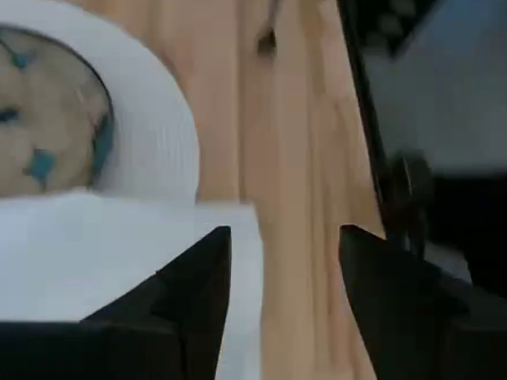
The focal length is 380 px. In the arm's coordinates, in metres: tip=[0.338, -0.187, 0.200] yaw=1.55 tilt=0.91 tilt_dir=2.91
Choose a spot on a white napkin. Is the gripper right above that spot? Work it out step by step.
White napkin: pixel (22, 259)
Going straight down, the gripper lands at: (197, 335)
Gap right in the picture ≈ -0.132 m
Gap up in the picture ≈ 0.047 m
Picture right, in the arm's axes = (cos(yaw), sin(yaw)) = (cos(1.55), sin(1.55)) = (0.021, 1.000)
Picture up, in the arm's axes = (-sin(yaw), cos(yaw)) = (-1.000, 0.021)
Move = gap right × picture right + gap up × picture up = -0.132 × (0.021, 1.000) + 0.047 × (-1.000, 0.021) = (-0.050, -0.131) m
New position = tip + move = (0.338, -0.187) + (-0.050, -0.131) = (0.288, -0.318) m
Length of the move = √((-0.050)² + (-0.131)²) = 0.140 m
Lined up (within 0.02 m)? 0.140 ≥ 0.02, so no
